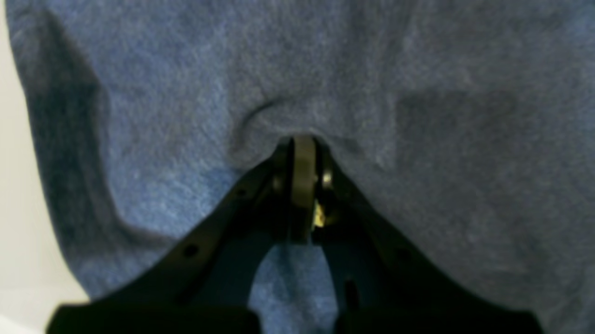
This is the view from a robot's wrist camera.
### What's the depth of point x=378, y=294 in this frame? [cm]
6.3 centimetres

### For this image, determine the depth of point x=21, y=183. [cm]
11.6 centimetres

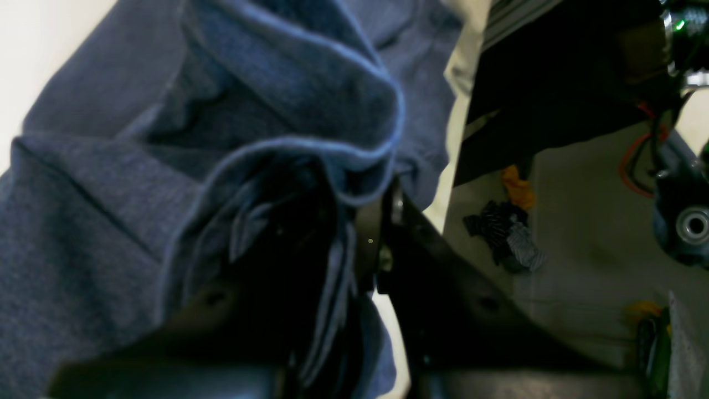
### What's the depth of point x=106, y=384 in this frame? [cm]
3.7 centimetres

### For this image, determine the depth of point x=499, y=322. [cm]
5.8 centimetres

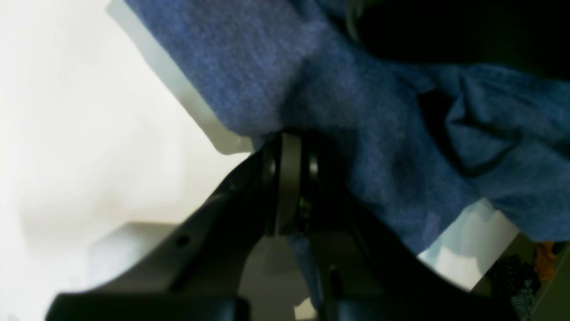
### What's the depth of point x=462, y=270 in this frame? [cm]
17.3 centimetres

### For this image, determine the depth of point x=136, y=277. [cm]
5.1 centimetres

